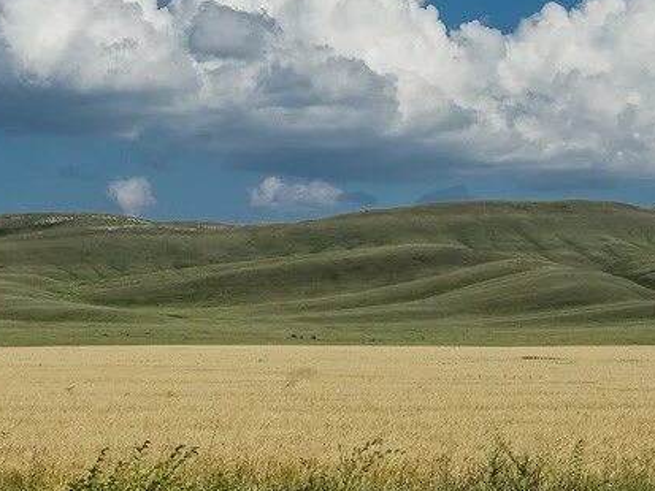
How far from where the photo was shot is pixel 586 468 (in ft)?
67.3

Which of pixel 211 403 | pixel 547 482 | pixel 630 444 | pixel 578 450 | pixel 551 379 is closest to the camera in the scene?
pixel 547 482

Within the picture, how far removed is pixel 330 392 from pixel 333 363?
88.5 ft

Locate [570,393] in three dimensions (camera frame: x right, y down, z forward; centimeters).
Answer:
(830, 508, 4492)

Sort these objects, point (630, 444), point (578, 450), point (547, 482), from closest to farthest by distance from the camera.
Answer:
point (547, 482) < point (578, 450) < point (630, 444)

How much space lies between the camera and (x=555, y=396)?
4293cm

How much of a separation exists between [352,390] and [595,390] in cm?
878

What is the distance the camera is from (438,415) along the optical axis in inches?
1350

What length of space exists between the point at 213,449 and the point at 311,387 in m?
24.2

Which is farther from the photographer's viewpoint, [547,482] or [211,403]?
[211,403]

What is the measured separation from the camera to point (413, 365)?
69.2 meters

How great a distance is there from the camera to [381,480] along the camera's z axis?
1892cm

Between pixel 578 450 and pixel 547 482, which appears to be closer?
pixel 547 482

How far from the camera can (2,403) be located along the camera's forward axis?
38.4 meters

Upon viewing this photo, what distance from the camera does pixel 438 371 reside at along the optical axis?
205 ft

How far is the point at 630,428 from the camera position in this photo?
96.5 ft

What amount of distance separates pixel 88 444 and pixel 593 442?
958 cm

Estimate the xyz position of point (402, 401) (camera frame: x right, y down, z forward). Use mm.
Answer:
(2259, 4734, 39935)

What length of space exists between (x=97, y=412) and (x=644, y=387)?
894 inches

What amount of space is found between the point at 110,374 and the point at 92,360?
1780 centimetres

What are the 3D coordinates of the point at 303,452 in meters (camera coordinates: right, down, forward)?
(-0.41, 3.60, 23.01)

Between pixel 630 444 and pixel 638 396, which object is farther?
pixel 638 396

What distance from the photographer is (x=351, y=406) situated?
1467 inches
